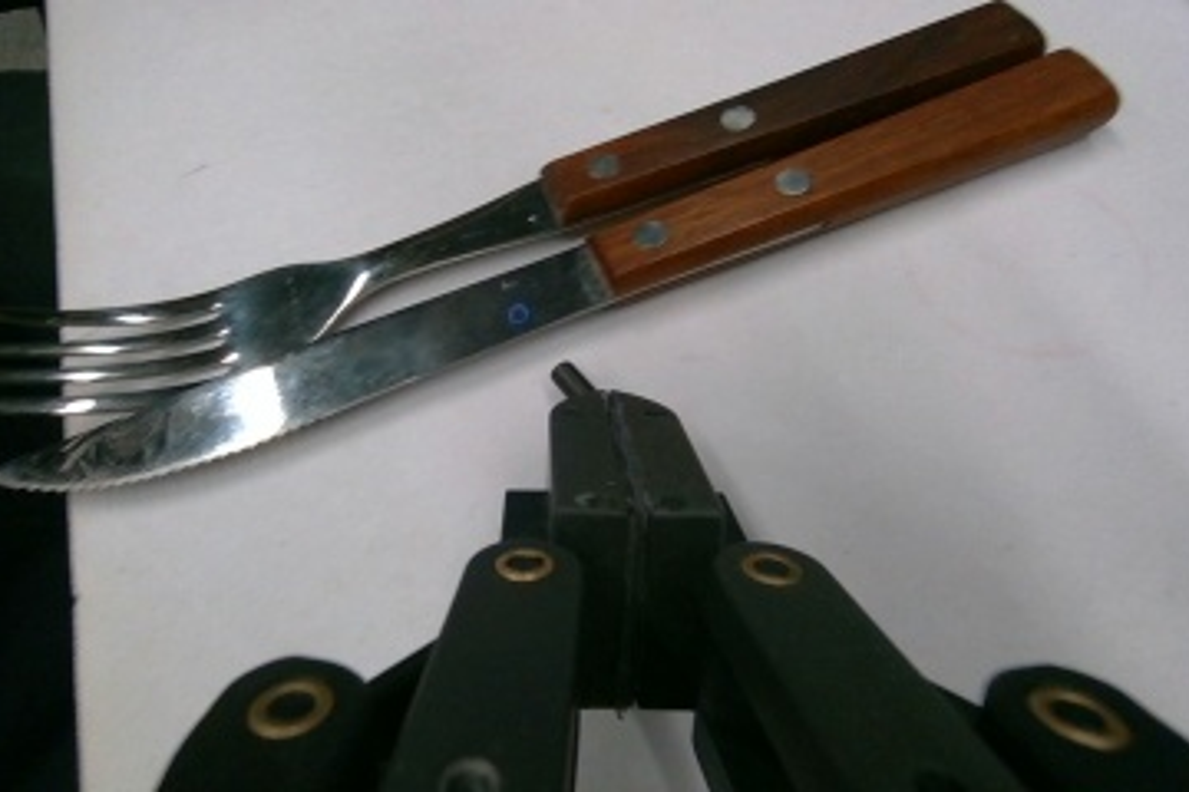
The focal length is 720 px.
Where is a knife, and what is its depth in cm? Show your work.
Position in the image: (1042, 103)
Edge pixels: (52, 491), (1104, 79)
Size in the image = sqrt((1104 - 52)^2 + (491 - 79)^2) = 1130 px
Actual size: about 19.1 cm
Distance = focal length * actual size / size in the image = 720 * 19.1 / 1130 = 12.2 cm
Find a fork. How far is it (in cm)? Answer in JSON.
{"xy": [186, 338], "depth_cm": 12.8}
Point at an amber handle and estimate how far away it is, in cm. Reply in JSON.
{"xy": [847, 90], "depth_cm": 13.1}
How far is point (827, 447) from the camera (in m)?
0.112
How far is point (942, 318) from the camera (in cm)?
11.9
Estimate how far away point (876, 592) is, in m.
0.101
